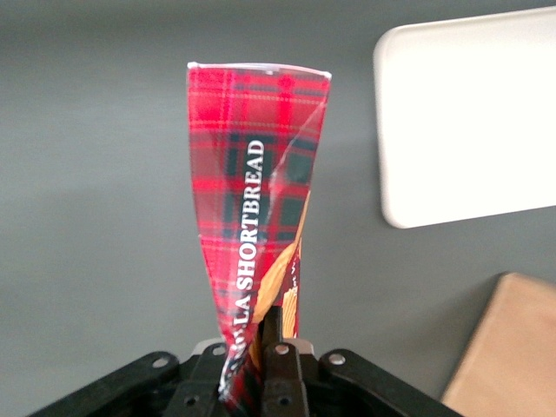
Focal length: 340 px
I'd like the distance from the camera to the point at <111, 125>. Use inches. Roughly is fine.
17
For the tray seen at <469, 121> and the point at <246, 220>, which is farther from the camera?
tray seen at <469, 121>
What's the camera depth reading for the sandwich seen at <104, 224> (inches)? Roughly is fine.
no sandwich in this image
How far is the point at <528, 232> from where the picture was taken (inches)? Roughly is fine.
20
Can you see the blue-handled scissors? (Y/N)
N
